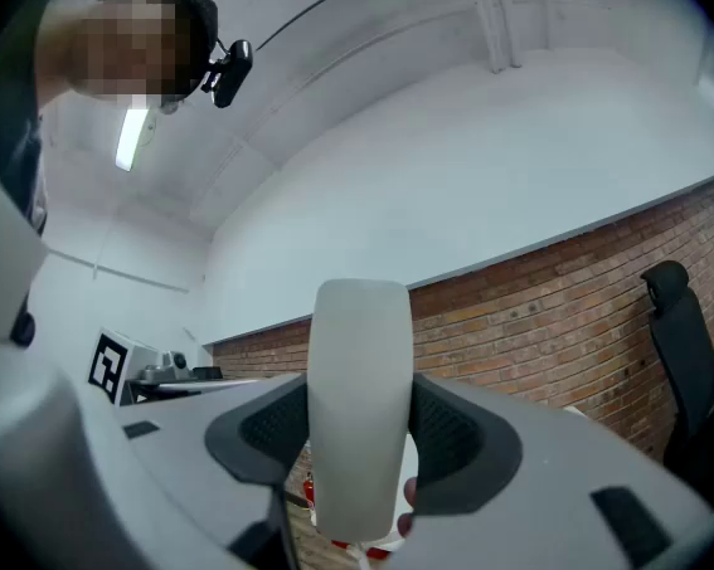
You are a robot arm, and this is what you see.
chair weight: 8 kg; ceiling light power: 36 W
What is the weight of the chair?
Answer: 8 kg
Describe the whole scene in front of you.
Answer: I'm in a room seen through a wide-angle lens, with a white upper wall and ceiling above a stretch of brick. My gripper's dark pads are around a long, pale object with rounded corners. A person wearing a dark cap is at the upper left, and a black chair stands at the right.
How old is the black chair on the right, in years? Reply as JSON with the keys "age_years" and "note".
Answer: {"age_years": null, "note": "The chair's age can't be told from the photo."}
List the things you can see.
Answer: I can see a long pale object between gripper pads, a brick wall, a black chair, a ceiling light, a black-and-white square marker and a person in a cap.
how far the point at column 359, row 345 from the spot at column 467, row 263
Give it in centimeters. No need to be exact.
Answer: Approx. 75 centimetres.
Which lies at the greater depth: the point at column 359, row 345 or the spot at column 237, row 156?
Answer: The spot at column 237, row 156.
